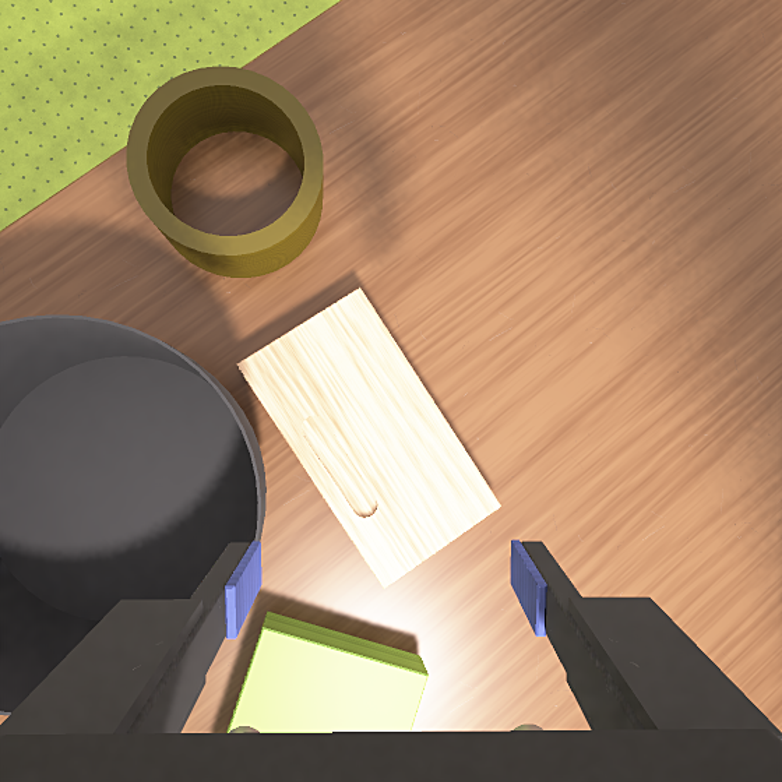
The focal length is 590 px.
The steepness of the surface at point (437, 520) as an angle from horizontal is 0°.
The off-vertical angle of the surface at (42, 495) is 90°.
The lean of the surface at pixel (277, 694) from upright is 90°.
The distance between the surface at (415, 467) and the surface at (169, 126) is 22 centimetres.
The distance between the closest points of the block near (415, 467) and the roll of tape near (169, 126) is 4 centimetres.
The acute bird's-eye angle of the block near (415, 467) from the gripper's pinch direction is 57°.
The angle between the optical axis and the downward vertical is 7°.
